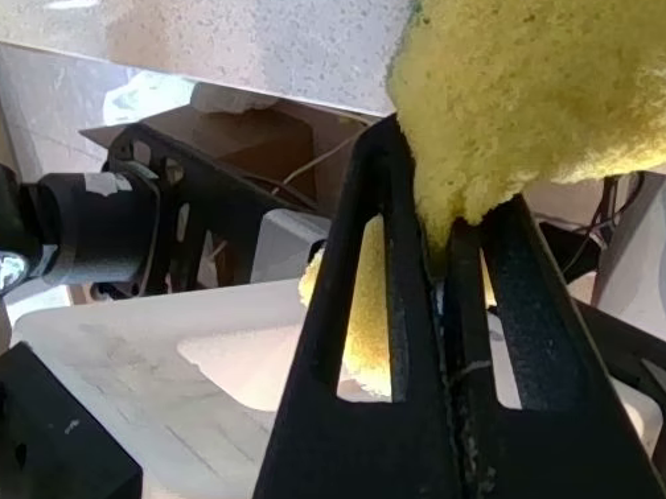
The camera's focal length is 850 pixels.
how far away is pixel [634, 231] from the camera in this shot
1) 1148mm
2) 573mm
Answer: 1)
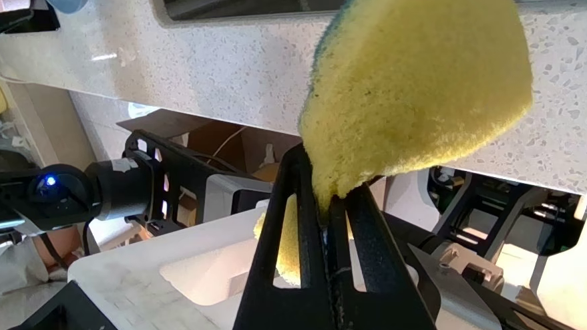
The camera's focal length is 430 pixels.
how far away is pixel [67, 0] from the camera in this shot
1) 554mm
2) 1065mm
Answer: 1)
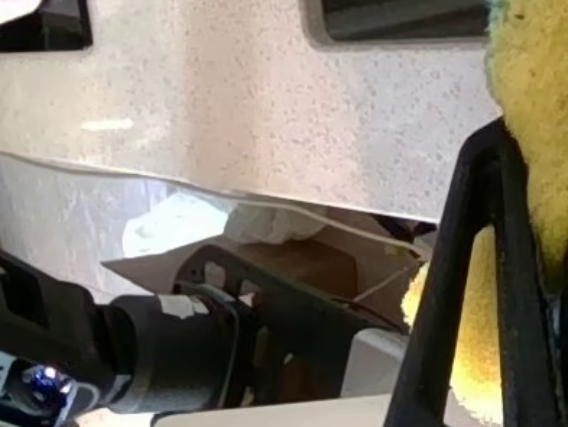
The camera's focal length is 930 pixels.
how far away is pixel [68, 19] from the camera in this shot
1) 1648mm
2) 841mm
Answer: 2)
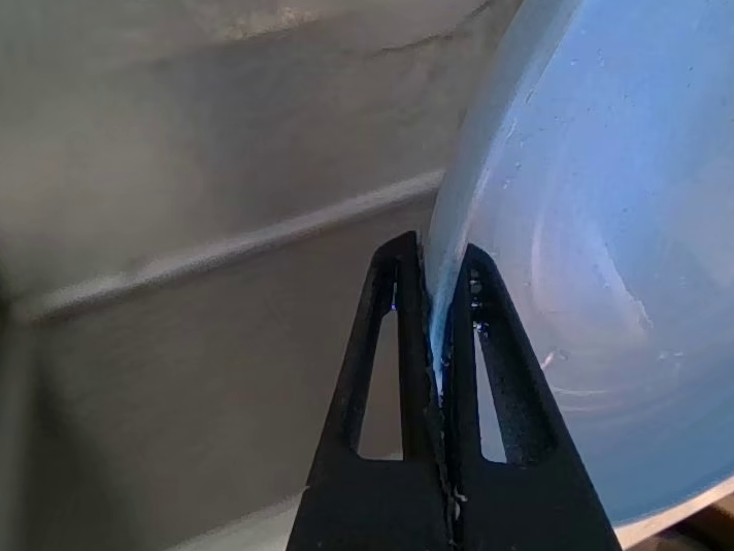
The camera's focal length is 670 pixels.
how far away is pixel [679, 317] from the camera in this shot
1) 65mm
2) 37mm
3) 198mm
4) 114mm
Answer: 3)
